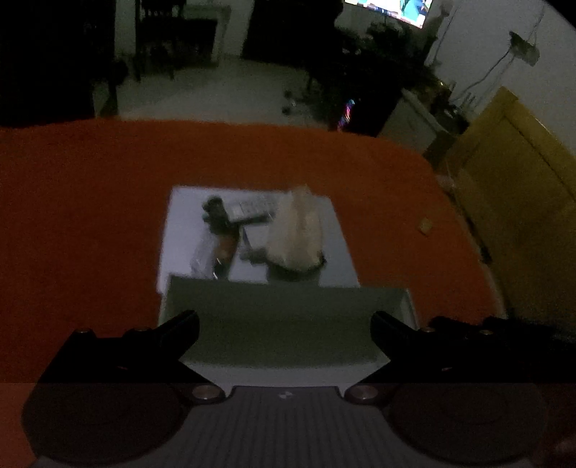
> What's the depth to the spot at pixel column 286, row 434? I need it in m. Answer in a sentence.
Measured from the camera, the spot at pixel column 286, row 434 is 0.048 m away.
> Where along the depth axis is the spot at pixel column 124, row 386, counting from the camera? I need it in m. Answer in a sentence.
The camera depth at the spot at pixel column 124, row 386 is 0.058 m.
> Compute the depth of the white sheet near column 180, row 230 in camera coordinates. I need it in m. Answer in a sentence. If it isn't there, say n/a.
In this image, the depth of the white sheet near column 180, row 230 is roughly 0.510 m.
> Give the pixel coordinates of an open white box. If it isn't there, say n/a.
column 284, row 324
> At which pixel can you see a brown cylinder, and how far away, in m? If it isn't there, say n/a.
column 225, row 248, 0.498 m
